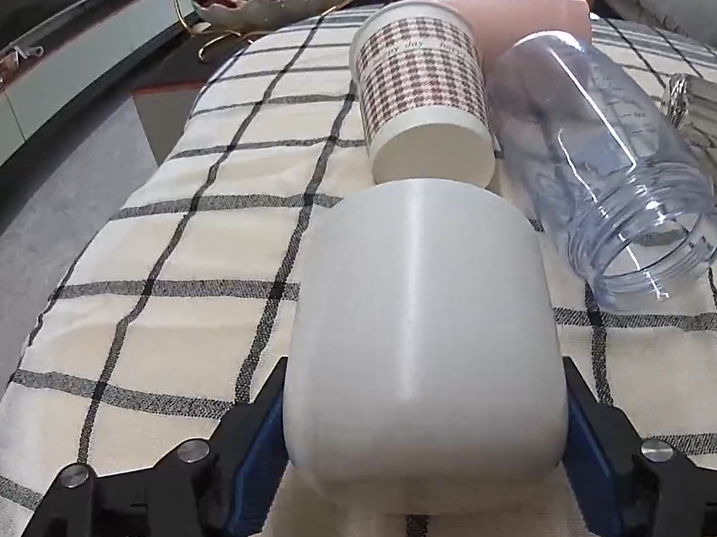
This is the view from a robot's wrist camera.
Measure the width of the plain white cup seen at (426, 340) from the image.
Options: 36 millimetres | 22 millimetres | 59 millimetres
59 millimetres
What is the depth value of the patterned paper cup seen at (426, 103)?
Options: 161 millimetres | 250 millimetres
161 millimetres
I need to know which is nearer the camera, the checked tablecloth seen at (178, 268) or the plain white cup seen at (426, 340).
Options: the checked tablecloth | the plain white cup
the plain white cup
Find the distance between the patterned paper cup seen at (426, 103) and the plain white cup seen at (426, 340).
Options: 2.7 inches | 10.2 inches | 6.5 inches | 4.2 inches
4.2 inches
